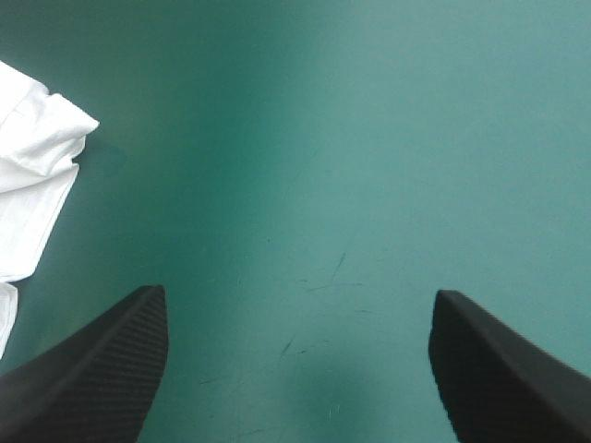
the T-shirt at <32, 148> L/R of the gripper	left
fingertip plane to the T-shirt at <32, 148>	11.3 inches
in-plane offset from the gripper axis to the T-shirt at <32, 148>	left 9.0 inches and down 1.0 inches
